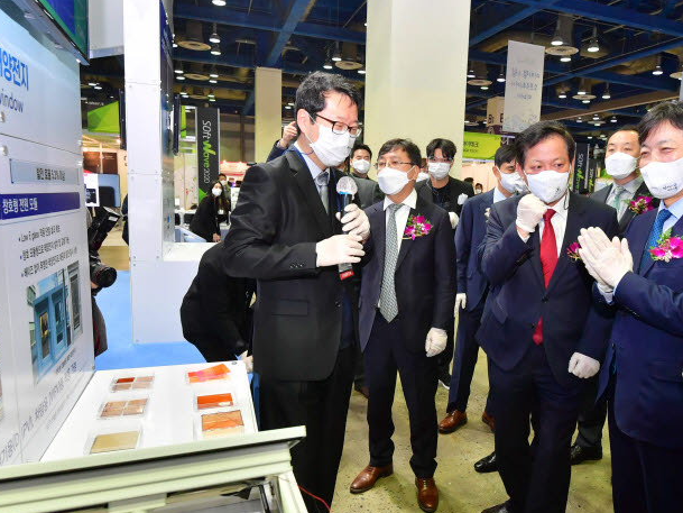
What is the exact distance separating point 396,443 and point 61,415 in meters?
2.16

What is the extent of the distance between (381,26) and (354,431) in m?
3.80

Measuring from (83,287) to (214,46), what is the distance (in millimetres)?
14620

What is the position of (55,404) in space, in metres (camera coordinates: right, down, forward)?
(-0.81, 0.43, 1.65)

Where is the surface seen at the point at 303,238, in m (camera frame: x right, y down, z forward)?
(-0.12, -0.06, 1.91)

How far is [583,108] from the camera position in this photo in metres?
19.8

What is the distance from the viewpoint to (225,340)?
8.26 ft

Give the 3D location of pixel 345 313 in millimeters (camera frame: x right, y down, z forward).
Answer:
(30, 228, 2078)

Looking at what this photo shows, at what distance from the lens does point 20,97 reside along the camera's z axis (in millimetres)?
1474

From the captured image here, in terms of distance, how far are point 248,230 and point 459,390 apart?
2307mm

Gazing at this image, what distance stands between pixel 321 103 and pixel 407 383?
1.48 metres

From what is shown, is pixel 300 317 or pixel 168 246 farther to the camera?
pixel 168 246

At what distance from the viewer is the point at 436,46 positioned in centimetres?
503

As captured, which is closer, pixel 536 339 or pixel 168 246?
pixel 536 339

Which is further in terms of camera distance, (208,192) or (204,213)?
(208,192)

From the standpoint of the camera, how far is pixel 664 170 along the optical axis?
62.9 inches

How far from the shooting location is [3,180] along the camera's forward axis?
1.32 m

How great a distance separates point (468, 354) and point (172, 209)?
3615 mm

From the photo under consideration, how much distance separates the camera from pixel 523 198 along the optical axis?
196 centimetres

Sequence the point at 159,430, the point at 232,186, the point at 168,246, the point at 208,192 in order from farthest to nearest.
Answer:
the point at 232,186 → the point at 208,192 → the point at 168,246 → the point at 159,430

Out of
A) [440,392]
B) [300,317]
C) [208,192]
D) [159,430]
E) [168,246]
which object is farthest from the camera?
[208,192]

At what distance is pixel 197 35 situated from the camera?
13.1m

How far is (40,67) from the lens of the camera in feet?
5.44
